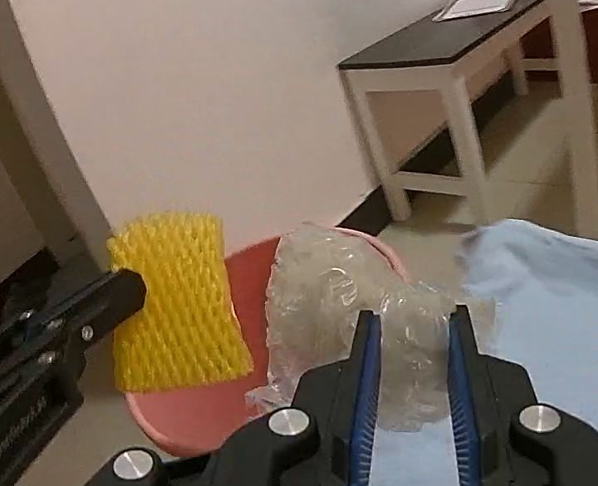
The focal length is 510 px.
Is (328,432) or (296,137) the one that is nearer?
(328,432)

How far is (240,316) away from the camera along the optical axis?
472 millimetres

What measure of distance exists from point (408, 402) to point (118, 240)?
0.16 metres

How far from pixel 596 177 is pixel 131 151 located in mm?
851

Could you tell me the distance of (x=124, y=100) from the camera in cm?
83.5

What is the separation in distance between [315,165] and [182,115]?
1.193ft

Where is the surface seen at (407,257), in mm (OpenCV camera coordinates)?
(261, 35, 1220)

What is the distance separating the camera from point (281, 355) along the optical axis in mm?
162

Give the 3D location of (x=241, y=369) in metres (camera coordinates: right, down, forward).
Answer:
(-0.026, 0.053, 0.213)

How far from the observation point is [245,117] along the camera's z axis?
1.01 m

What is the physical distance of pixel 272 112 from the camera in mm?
1055

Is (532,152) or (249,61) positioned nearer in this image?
(249,61)

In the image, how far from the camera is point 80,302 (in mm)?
191

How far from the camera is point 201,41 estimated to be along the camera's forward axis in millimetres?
908

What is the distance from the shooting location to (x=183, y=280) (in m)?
0.22

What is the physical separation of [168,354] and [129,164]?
72.5 centimetres

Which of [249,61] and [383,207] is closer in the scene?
[249,61]
